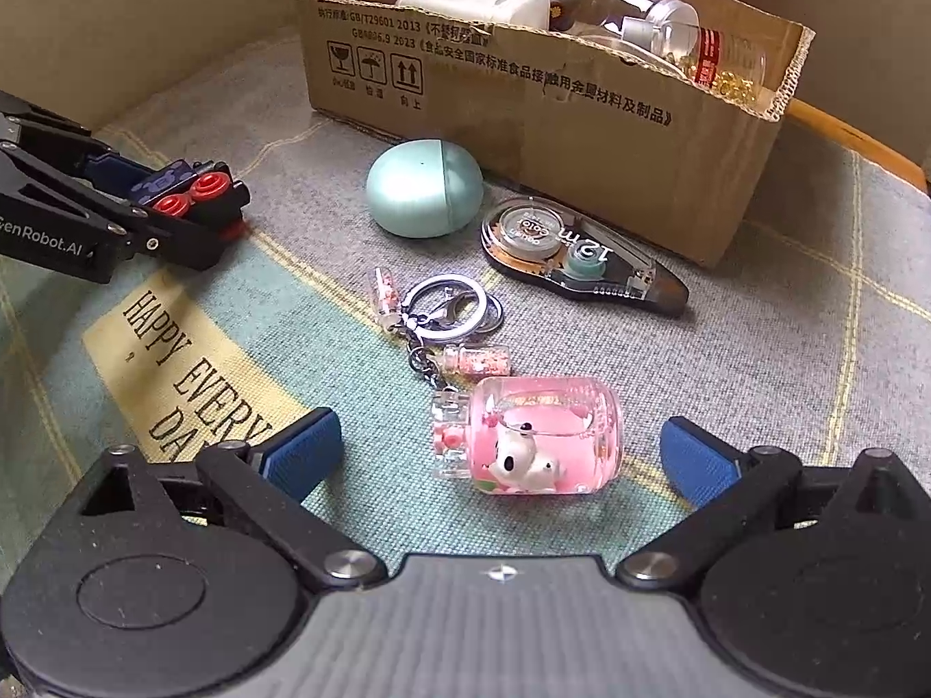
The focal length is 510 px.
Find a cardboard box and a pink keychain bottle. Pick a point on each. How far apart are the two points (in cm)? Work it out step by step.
Cardboard box: at (631, 145), depth ≈ 18.3 cm
Pink keychain bottle: at (520, 433), depth ≈ 12.2 cm
Difference across the image ≈ 10.1 cm
Depth difference = 18.3 - 12.2 = 6.1 cm
Total distance = sqrt(difference across the image^2 + depth difference^2) = sqrt(10.1^2 + 6.1^2) = 11.8 cm
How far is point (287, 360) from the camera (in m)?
0.17
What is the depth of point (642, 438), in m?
0.15
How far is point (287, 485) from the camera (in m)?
0.10
